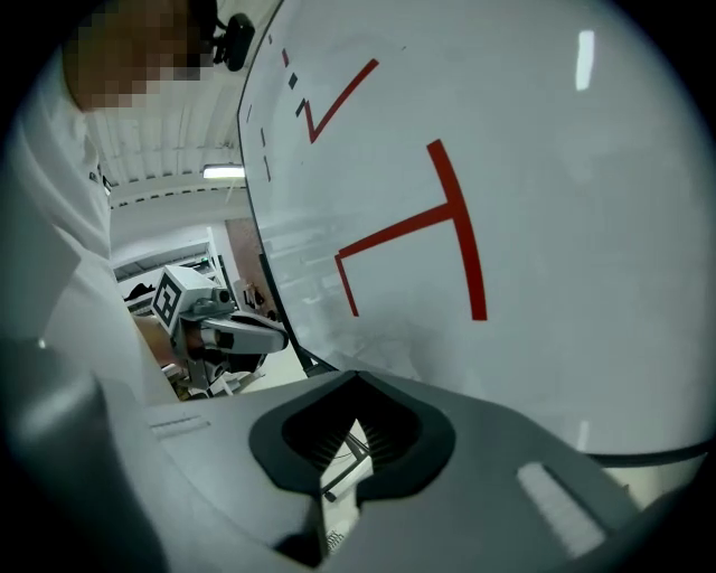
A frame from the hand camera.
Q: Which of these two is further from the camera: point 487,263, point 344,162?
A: Point 344,162.
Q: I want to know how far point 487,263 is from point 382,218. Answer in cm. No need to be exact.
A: 9 cm.
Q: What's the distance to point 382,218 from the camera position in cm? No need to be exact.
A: 14 cm.
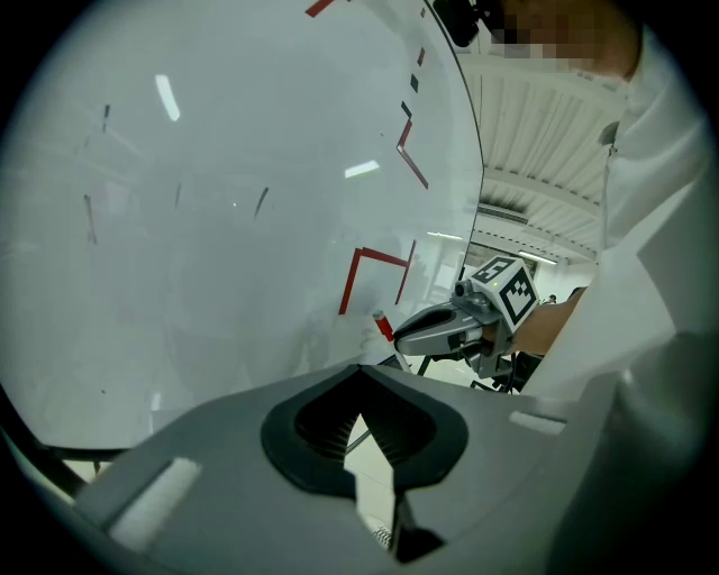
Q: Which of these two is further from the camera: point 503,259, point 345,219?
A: Point 503,259.
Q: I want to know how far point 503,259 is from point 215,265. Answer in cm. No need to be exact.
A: 31 cm.
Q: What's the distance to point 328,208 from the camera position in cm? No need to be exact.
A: 14 cm.
